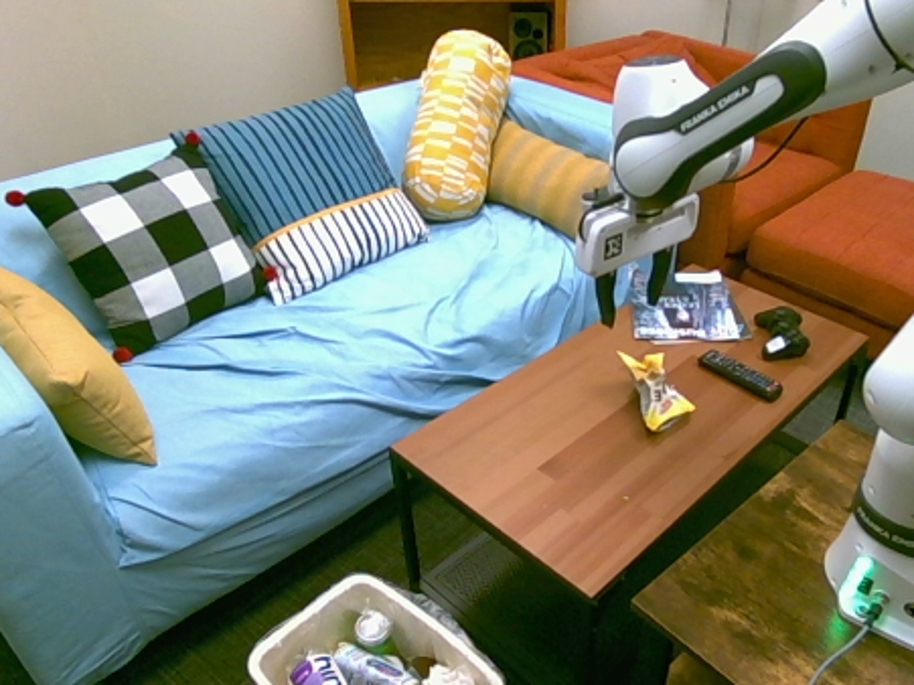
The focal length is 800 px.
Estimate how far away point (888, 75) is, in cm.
71.1
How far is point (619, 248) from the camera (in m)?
1.019
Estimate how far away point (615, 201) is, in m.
0.994
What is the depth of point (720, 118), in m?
0.774
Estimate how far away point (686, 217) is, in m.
1.083
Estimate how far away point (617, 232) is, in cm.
100.7
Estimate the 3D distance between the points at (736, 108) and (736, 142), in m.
0.033
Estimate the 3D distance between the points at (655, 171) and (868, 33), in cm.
23.4
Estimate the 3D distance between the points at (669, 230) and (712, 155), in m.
0.277
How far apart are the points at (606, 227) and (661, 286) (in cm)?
17.9
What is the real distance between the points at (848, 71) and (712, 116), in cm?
12.7
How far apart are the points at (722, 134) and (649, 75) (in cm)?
17.0
